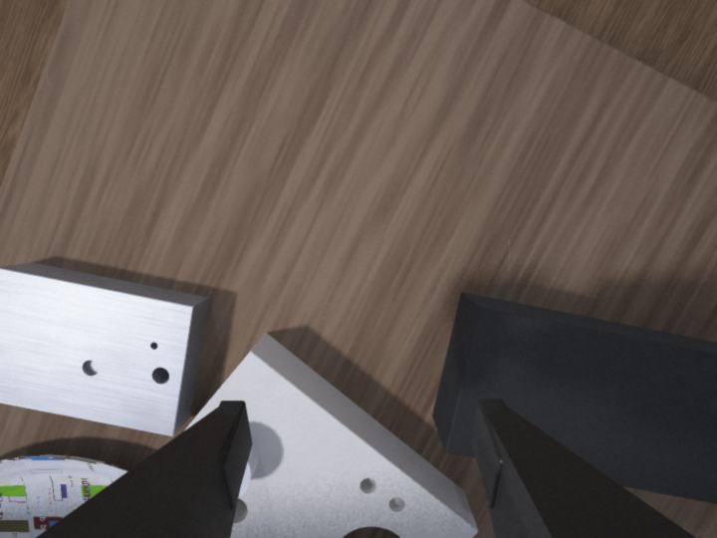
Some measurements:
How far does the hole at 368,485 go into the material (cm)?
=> ~0.7 centimetres.
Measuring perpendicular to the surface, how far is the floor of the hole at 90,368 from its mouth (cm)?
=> ~0.4 centimetres.
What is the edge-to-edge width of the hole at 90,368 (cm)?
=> ~0.9 centimetres.
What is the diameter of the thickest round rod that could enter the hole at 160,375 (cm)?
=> ~1.0 centimetres.
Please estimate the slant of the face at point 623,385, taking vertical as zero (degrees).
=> ~90°.
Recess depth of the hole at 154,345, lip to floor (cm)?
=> ~0.6 centimetres.
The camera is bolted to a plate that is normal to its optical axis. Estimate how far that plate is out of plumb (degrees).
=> ~83°.
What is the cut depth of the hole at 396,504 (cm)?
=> ~0.4 centimetres.
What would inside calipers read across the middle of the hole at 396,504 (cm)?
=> ~0.9 centimetres.
